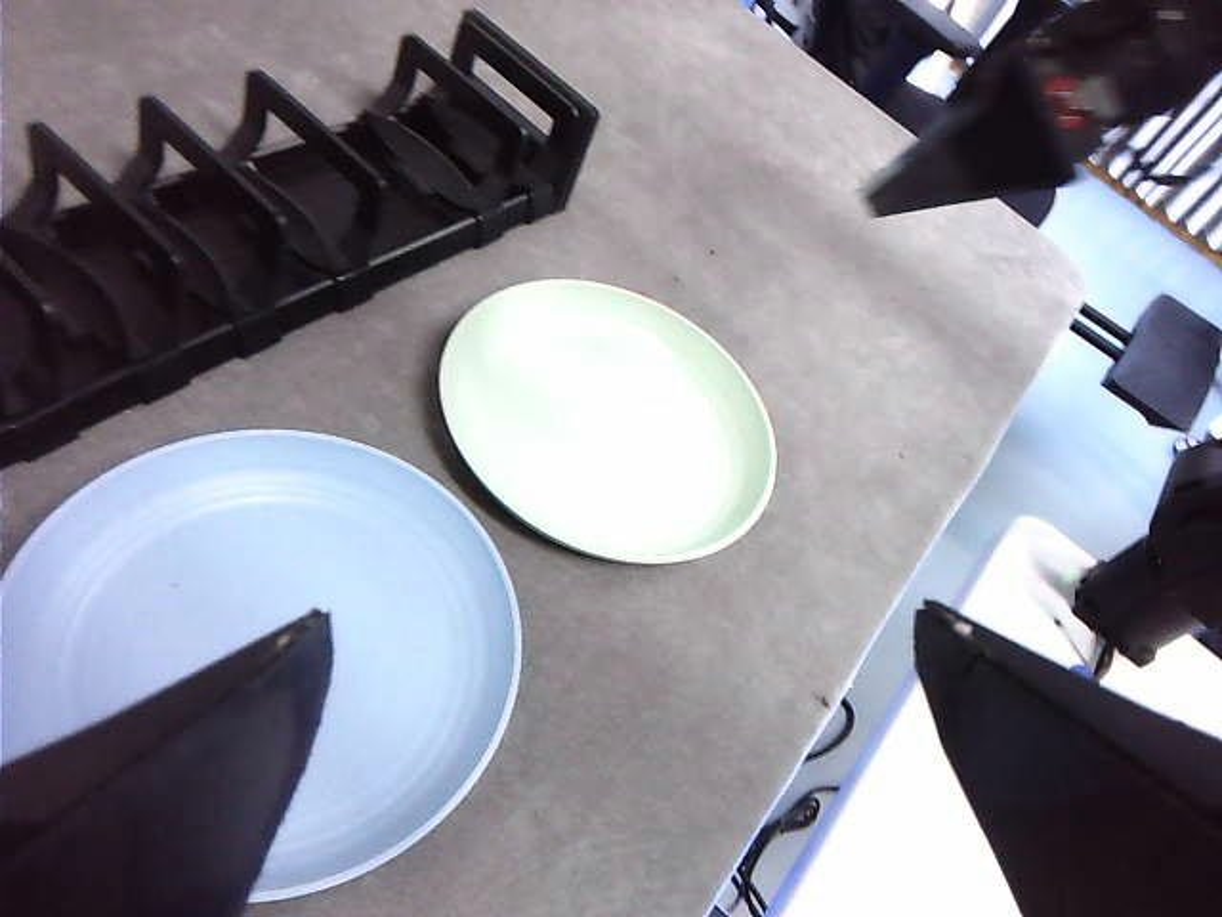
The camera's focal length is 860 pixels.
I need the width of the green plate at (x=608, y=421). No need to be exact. 20 cm
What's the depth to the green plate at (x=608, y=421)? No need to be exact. 51 cm
